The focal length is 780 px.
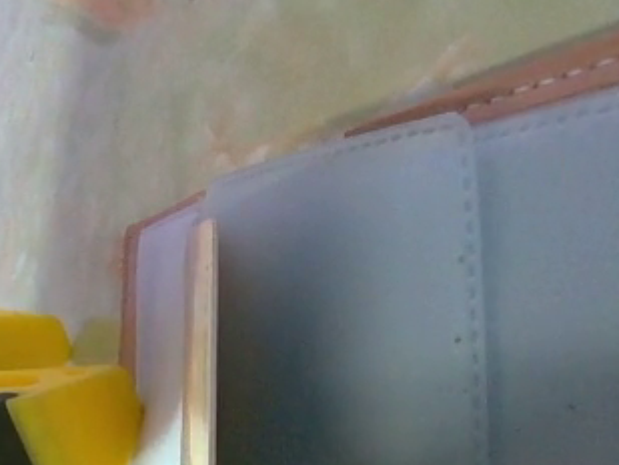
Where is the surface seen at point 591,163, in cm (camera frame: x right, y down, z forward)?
(2.6, -0.6, 7.9)

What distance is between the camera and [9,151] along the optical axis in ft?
1.209

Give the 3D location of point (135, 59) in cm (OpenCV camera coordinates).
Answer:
(-4.6, -4.5, 20.6)

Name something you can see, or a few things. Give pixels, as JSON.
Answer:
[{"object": "credit card", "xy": [199, 393]}]

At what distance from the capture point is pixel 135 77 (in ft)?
0.672

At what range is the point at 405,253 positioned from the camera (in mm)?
98

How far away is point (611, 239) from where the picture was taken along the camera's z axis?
0.075m

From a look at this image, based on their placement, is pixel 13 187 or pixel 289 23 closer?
pixel 289 23

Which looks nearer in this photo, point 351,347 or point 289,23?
point 351,347

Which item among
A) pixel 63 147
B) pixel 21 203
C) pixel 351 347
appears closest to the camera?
pixel 351 347

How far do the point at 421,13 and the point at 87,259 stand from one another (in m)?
0.153

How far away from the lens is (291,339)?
0.389 feet

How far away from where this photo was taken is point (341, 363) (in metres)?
0.107

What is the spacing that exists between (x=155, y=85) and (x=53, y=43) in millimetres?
130

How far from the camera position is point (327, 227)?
11.3 centimetres

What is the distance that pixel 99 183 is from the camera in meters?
0.227

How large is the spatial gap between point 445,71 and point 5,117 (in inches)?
13.03
